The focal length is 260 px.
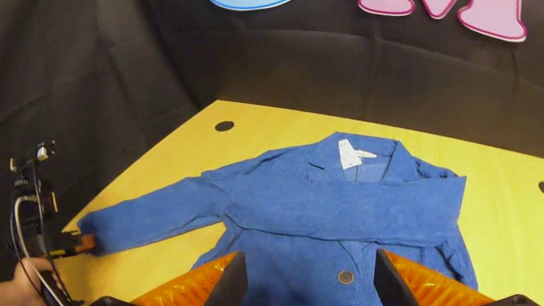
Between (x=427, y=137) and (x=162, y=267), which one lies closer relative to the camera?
(x=162, y=267)

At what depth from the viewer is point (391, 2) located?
0.392m

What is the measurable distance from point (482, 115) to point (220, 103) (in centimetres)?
78.9

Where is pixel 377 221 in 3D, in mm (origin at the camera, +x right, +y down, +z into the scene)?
(168, 127, 375)

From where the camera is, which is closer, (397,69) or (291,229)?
(291,229)

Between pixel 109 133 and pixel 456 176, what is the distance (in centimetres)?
97.8

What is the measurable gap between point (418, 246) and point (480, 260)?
4.72 inches

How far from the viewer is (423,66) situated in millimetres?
458

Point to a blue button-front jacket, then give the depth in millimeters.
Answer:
(307, 248), 354 millimeters

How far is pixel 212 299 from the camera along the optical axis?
0.303ft

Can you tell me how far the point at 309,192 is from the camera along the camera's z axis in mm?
458

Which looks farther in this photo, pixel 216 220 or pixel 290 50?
pixel 290 50

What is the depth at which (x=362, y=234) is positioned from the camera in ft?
1.172

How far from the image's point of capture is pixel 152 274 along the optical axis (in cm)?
34.6

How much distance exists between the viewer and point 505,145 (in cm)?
45.9

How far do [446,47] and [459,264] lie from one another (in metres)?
0.469

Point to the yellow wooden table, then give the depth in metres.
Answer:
[514, 248], 0.258 metres

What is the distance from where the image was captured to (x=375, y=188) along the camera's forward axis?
439 millimetres

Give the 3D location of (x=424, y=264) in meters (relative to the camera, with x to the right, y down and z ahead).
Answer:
(0.216, 0.185, 0.290)
